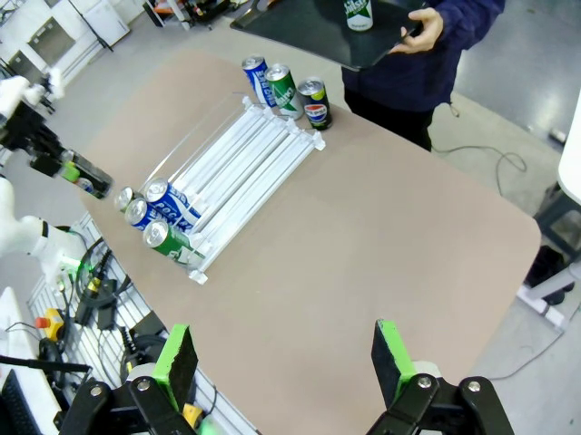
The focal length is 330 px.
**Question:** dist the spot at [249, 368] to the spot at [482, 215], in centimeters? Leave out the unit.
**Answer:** 49.6

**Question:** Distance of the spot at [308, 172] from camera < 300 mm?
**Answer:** Nope

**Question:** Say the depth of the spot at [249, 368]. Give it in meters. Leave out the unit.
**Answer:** 0.537

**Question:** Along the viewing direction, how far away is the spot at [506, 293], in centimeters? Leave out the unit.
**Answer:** 46.6

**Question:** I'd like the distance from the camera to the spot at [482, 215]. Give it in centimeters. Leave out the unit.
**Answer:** 52.6

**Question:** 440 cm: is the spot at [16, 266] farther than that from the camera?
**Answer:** Nope

